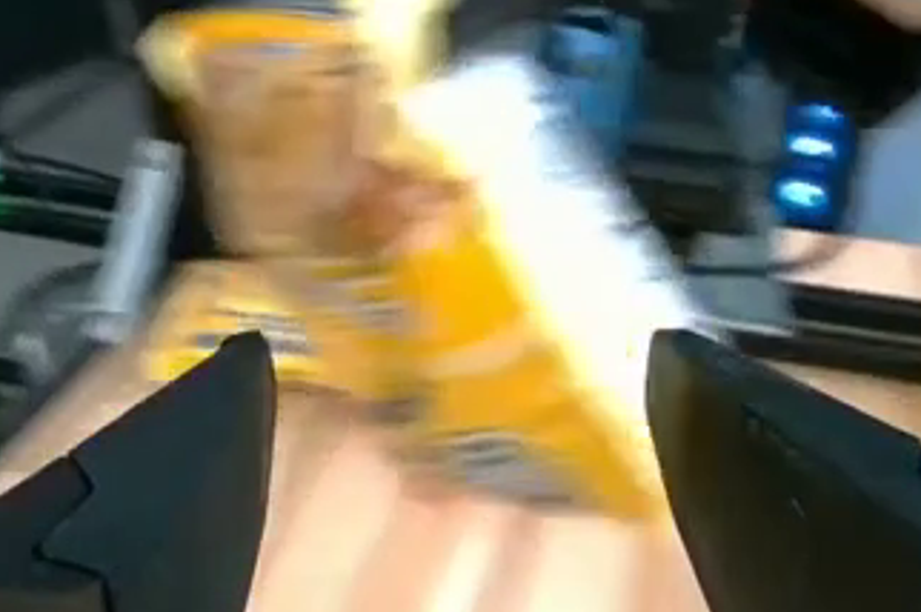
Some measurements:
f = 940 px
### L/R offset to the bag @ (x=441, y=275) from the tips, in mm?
4 mm left

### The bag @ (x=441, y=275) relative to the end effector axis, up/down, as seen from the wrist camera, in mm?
4 mm up

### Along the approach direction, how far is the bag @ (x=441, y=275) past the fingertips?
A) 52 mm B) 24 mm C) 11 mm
B

